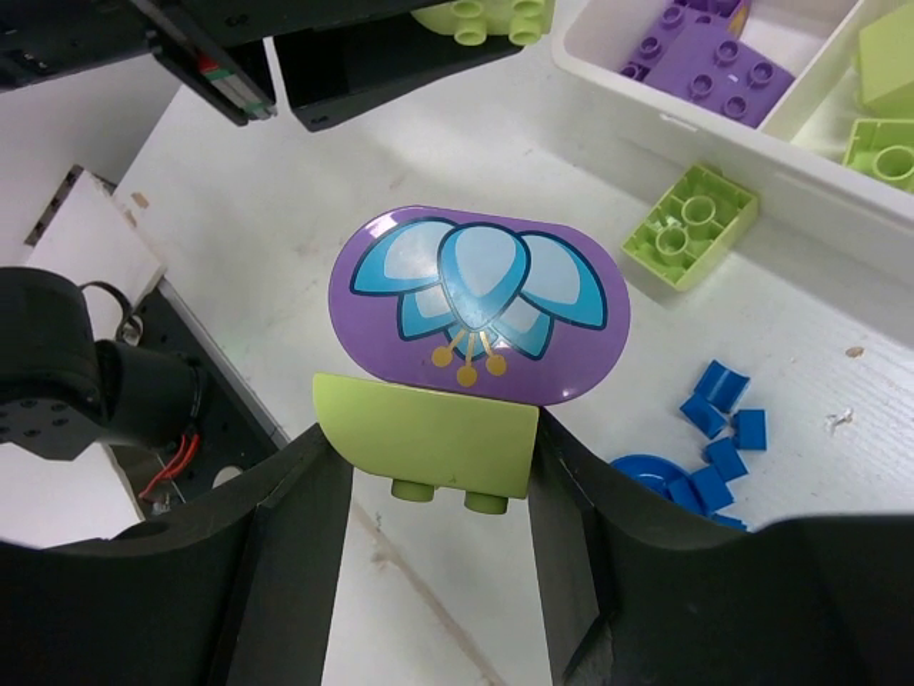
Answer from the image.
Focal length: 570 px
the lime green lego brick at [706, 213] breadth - 4.6 cm
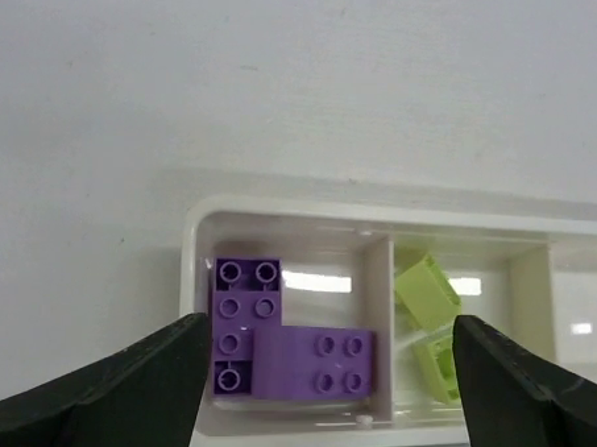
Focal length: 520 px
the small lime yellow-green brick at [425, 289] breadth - 2.5 cm
